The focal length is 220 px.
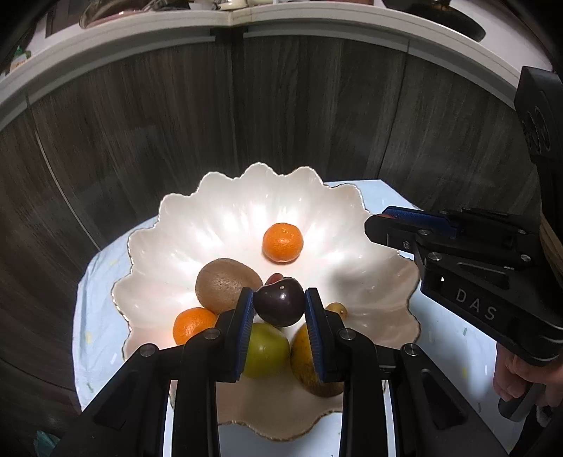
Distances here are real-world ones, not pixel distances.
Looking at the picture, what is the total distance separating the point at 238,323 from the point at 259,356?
7.6 centimetres

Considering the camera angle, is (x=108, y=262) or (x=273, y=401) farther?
(x=108, y=262)

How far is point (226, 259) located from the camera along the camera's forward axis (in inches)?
7.66

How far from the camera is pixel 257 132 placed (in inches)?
19.47

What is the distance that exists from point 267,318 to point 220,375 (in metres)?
0.052

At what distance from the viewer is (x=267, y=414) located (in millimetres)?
117

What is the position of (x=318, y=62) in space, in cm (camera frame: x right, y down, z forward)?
(7.4, -33.4, 30.3)

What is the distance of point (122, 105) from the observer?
24.0cm

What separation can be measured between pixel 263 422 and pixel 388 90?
0.466 m

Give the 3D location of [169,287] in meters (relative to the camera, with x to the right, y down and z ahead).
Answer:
(-0.115, 0.050, 0.203)

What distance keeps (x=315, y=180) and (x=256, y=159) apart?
0.347m

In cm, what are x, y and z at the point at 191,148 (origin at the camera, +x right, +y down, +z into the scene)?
(-19.7, -20.7, 43.2)

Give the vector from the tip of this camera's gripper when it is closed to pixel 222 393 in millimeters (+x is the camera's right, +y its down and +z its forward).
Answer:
(-45, 88, 5)

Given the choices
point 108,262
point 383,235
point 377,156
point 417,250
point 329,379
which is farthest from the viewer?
point 377,156

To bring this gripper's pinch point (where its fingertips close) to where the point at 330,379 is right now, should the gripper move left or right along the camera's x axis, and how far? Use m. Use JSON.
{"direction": "right", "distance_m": 0.019}

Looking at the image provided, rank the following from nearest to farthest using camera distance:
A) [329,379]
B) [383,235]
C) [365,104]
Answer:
1. [329,379]
2. [383,235]
3. [365,104]

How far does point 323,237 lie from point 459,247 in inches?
7.67

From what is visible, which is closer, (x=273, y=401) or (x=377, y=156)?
(x=273, y=401)

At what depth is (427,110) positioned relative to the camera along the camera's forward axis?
0.854ft

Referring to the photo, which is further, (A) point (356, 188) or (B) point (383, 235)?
(A) point (356, 188)

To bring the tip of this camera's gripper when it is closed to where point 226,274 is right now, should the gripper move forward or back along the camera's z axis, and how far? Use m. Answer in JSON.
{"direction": "forward", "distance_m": 0.049}

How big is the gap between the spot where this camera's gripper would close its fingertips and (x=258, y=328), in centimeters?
4.6

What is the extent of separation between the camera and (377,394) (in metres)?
0.047

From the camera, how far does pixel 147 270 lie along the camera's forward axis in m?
0.187

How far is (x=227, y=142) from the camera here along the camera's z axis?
529 millimetres

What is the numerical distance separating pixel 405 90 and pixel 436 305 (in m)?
0.344

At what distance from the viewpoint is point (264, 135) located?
492 millimetres
